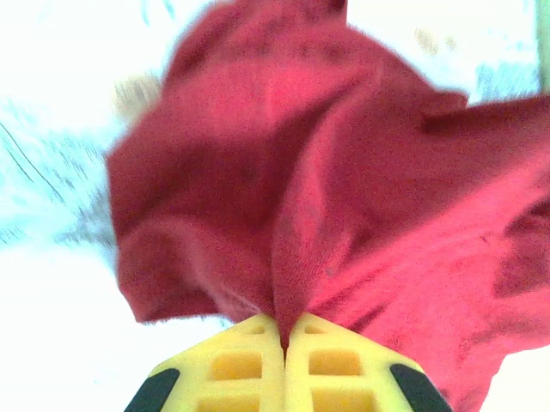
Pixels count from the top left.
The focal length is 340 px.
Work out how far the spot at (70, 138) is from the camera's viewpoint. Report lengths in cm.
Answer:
About 18.1 cm
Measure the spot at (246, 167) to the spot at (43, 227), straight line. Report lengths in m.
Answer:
About 0.108 m
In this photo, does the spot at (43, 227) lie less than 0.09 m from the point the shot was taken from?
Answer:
No
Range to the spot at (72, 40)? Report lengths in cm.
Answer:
About 18.9 cm
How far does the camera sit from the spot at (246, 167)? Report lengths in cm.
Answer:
About 18.2 cm
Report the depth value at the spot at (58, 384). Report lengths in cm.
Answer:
About 16.1 cm
